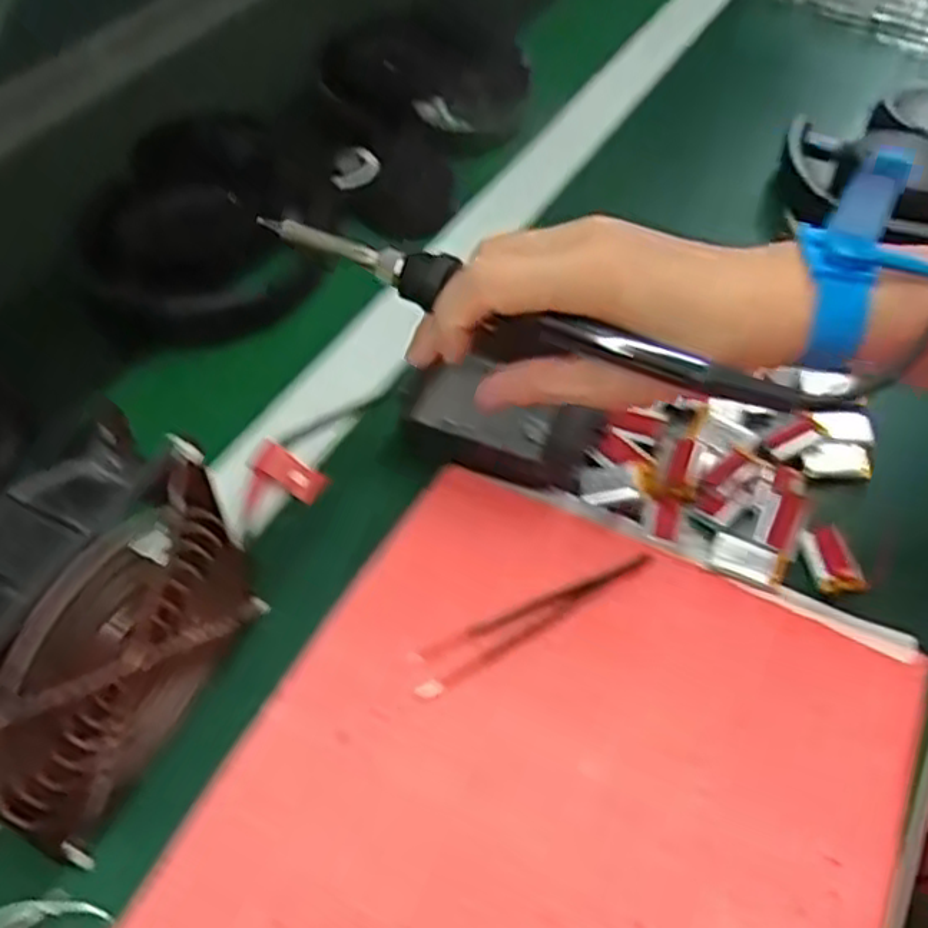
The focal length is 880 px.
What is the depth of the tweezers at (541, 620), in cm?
37.2
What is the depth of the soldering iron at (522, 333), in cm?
32.6
